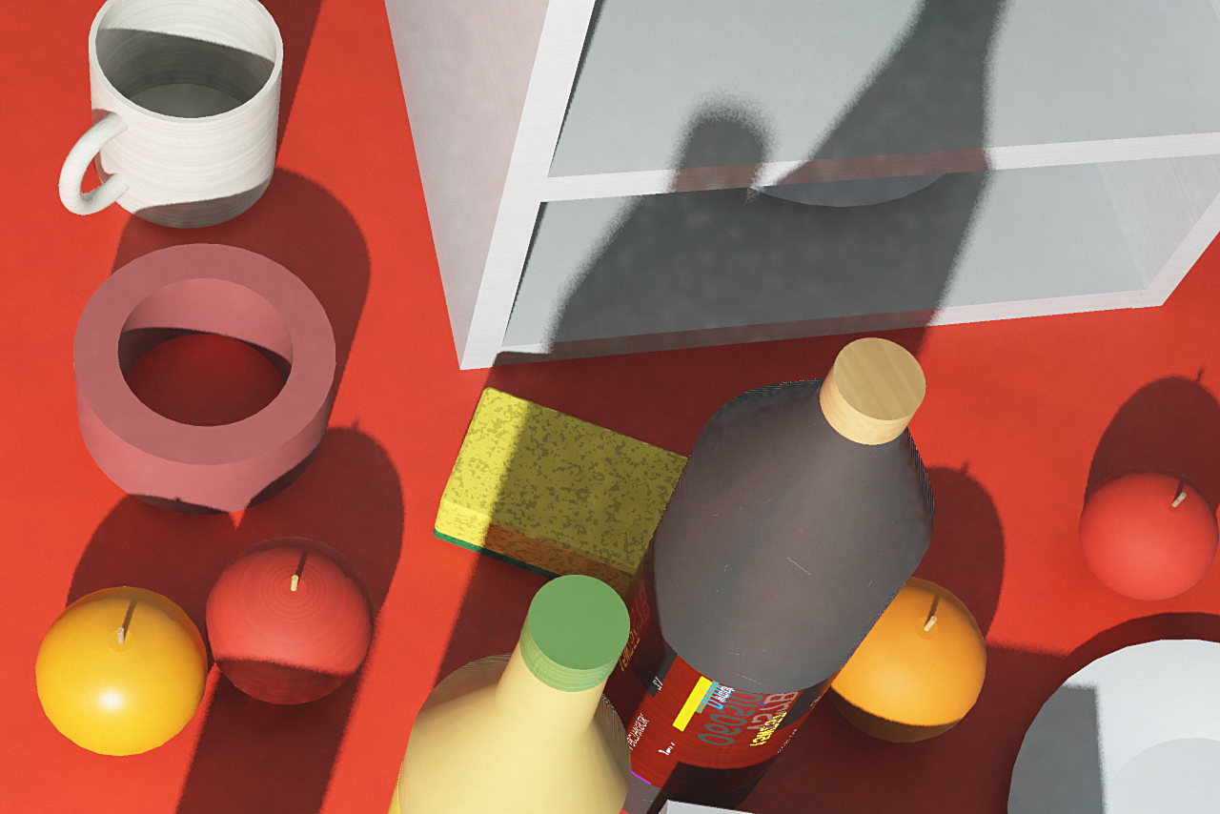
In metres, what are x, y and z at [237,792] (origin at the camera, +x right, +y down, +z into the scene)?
(-0.156, 0.161, 0.861)

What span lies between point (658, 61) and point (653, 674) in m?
0.276

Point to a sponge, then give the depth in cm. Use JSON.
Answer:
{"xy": [555, 492], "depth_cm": 91.9}

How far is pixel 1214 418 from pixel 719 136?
1.095ft

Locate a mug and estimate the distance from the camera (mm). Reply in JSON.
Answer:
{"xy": [181, 81], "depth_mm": 1027}

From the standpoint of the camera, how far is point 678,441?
98.5 centimetres

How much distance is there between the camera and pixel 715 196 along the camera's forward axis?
1.039 meters

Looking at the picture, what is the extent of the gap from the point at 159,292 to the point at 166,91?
0.150 meters

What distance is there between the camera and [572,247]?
100.8 centimetres

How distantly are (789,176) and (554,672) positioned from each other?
0.360 metres

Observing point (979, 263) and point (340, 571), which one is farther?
point (979, 263)

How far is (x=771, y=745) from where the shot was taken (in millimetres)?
818

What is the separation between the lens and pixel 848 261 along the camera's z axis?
1.035 m

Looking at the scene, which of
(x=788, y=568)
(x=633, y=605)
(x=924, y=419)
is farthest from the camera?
(x=924, y=419)

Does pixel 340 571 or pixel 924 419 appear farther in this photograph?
pixel 924 419

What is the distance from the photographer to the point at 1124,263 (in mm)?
1067

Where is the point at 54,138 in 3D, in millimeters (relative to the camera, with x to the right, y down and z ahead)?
(-271, -131, 1004)

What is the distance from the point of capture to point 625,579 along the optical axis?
0.915 meters

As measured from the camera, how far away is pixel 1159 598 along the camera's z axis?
96.1 cm
